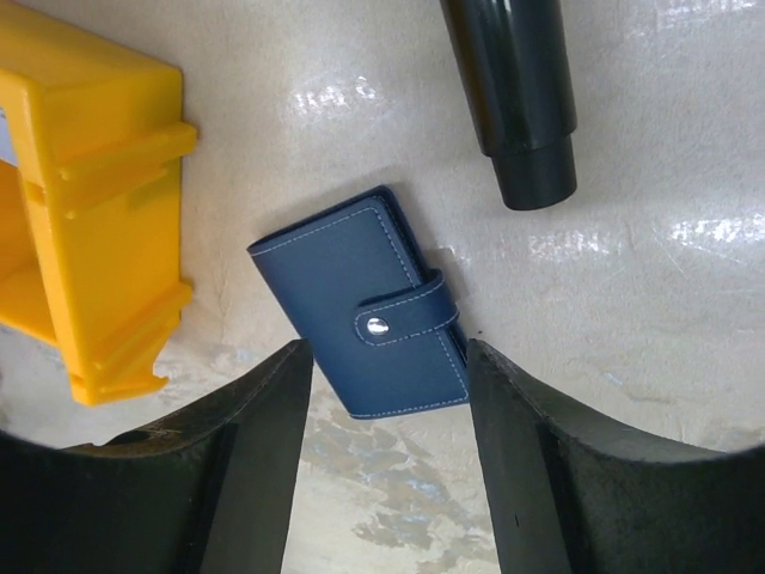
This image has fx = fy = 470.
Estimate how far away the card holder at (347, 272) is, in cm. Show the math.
Real size ~ 10.5 cm
Opposite edges: (315, 215), (435, 408)
Size in the image = sqrt((435 - 315)**2 + (408 - 215)**2) = 227 px
Distance from the camera = focal length * real size / size in the image = 470 * 10.5 / 227 = 21.7 cm
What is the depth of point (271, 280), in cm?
21.7
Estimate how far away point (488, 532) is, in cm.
29.1
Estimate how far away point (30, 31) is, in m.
0.17
